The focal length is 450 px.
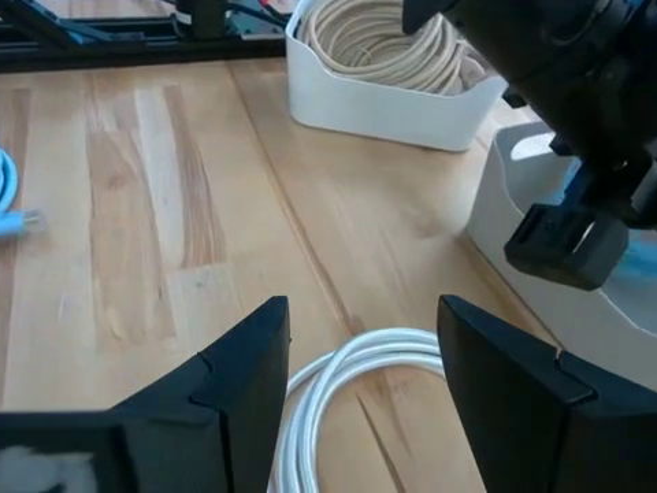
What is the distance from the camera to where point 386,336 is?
265 mm

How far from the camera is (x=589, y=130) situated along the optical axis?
0.214 m

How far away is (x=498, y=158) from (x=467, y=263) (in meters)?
0.080

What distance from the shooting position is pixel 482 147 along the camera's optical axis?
0.437m

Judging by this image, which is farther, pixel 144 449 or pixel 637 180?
pixel 637 180

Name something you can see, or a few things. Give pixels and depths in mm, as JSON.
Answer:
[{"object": "white coil", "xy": [356, 370], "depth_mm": 251}]

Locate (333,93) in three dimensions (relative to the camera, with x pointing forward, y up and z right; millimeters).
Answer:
(391, 134, 4)

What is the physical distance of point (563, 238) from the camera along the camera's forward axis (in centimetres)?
20.5

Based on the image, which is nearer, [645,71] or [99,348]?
[645,71]

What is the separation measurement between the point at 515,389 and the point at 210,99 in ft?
1.379

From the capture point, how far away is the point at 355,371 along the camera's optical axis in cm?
25.1

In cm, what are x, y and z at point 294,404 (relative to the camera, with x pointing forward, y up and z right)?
(24.3, -8.6, -1.8)

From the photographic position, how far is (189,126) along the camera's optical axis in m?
0.400

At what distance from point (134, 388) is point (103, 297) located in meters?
0.065

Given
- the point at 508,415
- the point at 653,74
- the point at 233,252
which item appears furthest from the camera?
the point at 233,252

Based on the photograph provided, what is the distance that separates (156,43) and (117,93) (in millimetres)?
77

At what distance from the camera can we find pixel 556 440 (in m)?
0.066

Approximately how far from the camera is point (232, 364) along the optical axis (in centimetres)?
7.1
